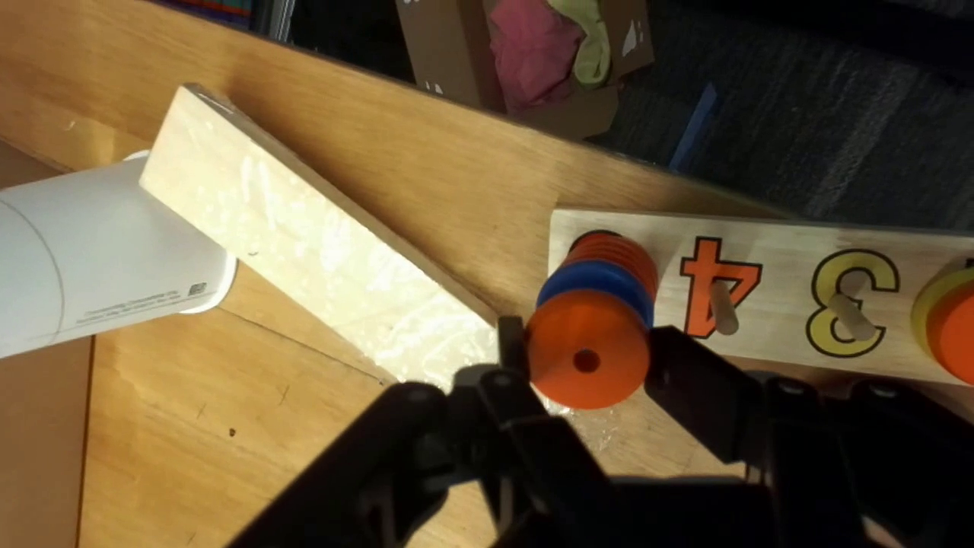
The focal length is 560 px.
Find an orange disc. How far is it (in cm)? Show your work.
Location: (590, 331)
Edges: (583, 290), (593, 408)
Size in the image = sqrt((593 - 583)^2 + (408 - 290)^2) = 118 px
Actual size ≈ 3.5 cm
Depth = focal length * actual size / size in the image = 560 * 3.5 / 118 = 16.6 cm
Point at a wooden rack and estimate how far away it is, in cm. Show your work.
Location: (784, 304)
Edges: (754, 358), (765, 221)
Size in the image = sqrt((765 - 754)^2 + (358 - 221)^2) = 137 px
Actual size ≈ 5.4 cm
Depth = focal length * actual size / size in the image = 560 * 5.4 / 137 = 22.1 cm
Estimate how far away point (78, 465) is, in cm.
37.7
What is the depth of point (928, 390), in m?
0.21
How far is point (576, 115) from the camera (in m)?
0.87
